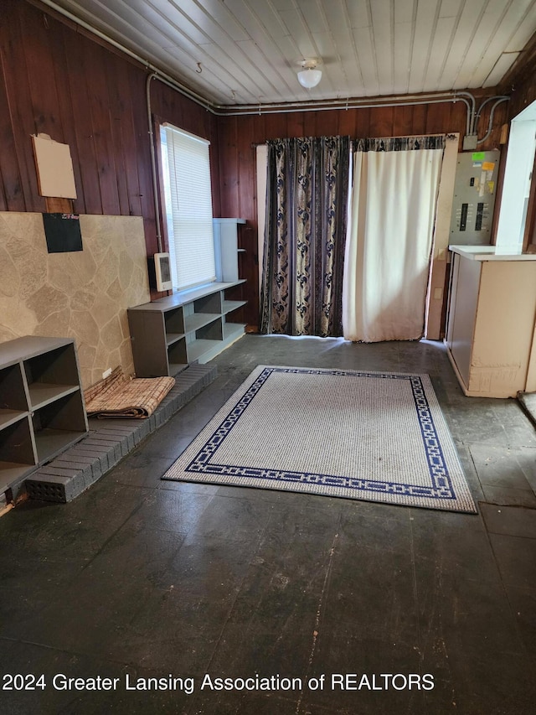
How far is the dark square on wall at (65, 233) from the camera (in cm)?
282.8
